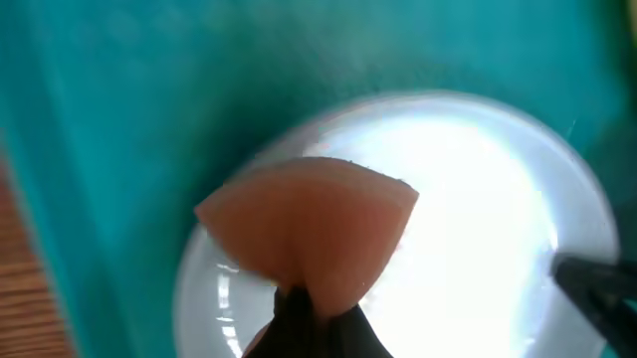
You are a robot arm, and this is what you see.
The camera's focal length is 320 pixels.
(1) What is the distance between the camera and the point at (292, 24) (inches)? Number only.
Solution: 5
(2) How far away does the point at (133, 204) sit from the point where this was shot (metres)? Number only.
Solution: 0.14
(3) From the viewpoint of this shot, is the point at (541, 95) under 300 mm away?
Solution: yes
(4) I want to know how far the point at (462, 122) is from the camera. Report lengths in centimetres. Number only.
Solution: 14
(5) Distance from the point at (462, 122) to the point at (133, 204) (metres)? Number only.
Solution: 0.15
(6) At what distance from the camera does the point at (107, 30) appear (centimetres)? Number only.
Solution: 12
